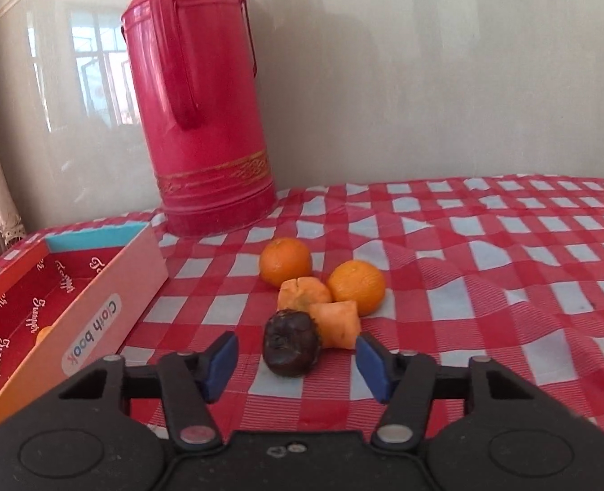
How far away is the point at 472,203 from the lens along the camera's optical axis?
1.160 feet

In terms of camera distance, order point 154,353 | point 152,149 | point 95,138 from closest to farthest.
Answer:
point 154,353 → point 152,149 → point 95,138

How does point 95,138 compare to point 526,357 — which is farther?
point 95,138

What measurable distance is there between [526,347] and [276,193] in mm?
362

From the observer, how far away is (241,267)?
0.988 ft

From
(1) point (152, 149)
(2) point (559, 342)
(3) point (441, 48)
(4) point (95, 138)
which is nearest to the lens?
(2) point (559, 342)

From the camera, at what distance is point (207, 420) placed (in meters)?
0.06

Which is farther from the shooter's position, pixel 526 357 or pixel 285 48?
pixel 285 48

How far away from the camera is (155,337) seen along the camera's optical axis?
0.750 ft

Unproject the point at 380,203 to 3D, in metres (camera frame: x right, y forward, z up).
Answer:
(0.091, 0.384, 0.049)

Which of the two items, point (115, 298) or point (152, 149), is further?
point (152, 149)

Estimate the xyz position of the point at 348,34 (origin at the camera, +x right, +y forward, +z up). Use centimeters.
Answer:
(6.4, 39.1, 28.9)

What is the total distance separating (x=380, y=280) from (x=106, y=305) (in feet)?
0.63

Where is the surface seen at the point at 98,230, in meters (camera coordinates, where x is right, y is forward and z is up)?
(-0.205, 0.293, 0.017)

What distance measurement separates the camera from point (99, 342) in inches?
7.66

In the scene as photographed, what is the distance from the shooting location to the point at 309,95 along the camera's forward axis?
43.7cm

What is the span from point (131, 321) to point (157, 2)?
28.3cm

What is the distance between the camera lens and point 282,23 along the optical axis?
0.39 metres

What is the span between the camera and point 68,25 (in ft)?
1.29

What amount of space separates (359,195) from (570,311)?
11.22 inches

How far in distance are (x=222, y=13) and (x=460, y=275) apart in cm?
34.1

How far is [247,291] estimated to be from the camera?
0.872 feet

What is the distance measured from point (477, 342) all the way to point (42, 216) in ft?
2.63
